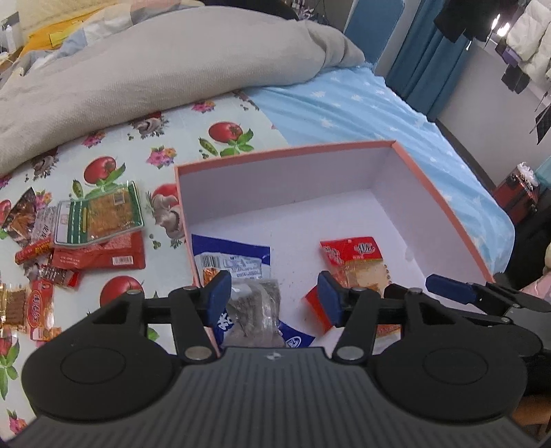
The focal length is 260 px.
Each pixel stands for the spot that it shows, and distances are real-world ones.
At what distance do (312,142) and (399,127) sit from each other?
12.51 inches

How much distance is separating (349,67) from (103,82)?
797 millimetres

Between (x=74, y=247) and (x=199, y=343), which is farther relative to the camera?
(x=74, y=247)

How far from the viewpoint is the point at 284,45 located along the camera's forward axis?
1.913 ft

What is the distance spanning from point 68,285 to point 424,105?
2473mm

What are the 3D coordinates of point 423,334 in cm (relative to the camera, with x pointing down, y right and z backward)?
(3.5, 4.4, -6.1)

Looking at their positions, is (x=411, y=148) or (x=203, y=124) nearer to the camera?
(x=203, y=124)

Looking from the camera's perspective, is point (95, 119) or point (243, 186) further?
point (95, 119)

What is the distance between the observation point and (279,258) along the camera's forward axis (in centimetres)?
35.2

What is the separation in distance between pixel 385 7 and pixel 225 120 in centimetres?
147.1

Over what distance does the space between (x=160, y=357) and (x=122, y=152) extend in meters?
0.467

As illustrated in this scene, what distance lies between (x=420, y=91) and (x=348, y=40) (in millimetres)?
1539

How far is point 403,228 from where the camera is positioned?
395mm

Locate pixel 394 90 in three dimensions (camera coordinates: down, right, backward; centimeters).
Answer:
(-118.1, 112.3, -203.6)

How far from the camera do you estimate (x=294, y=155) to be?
32.5cm

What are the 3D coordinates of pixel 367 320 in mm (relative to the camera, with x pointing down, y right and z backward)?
(34, 31, -76)

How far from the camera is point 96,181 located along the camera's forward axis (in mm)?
366

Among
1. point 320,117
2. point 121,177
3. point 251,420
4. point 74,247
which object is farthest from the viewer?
point 320,117

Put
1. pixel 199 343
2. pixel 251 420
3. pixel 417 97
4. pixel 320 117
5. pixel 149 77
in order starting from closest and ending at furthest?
pixel 251 420 < pixel 199 343 < pixel 149 77 < pixel 320 117 < pixel 417 97

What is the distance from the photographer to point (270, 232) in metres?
0.373

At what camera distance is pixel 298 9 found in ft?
4.898

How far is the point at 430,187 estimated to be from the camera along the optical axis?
12.78 inches

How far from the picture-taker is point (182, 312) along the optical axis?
81 mm
